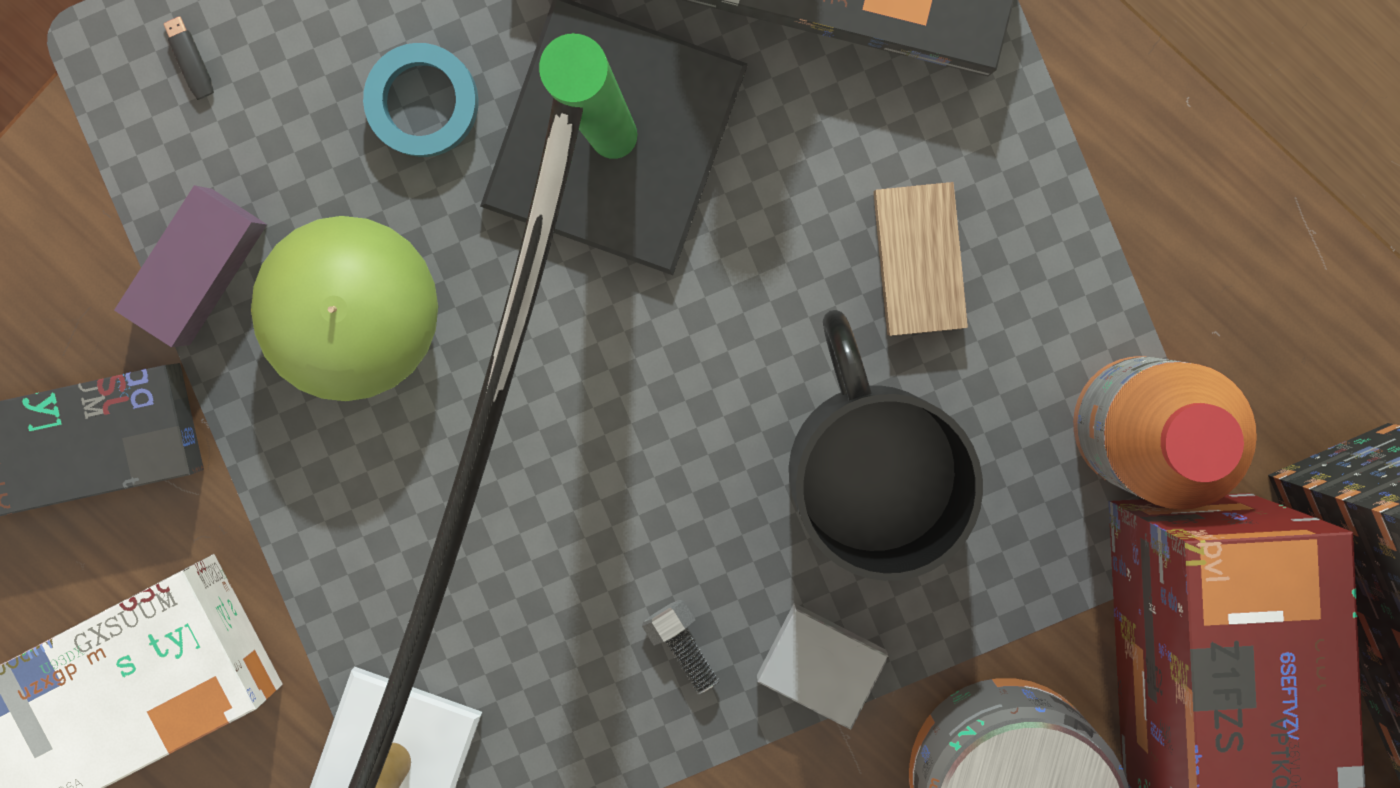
The surface at (1387, 322) has a depth from the camera of 1.25 meters.
The depth of the surface at (1088, 354) is 1.25 meters.
Taking depth into account, the surface at (1088, 354) and the block at (822, 666) are 0.18 meters apart.
From the surface at (954, 49) to the surface at (1389, 447) it is 0.25 meters.
The camera is separated from the block at (822, 666) by 1.24 meters.
The Euclidean distance from the surface at (1037, 233) to the surface at (1142, 567) measures 0.17 meters.
The surface at (954, 49) lies at roughly 1.21 meters from the camera.
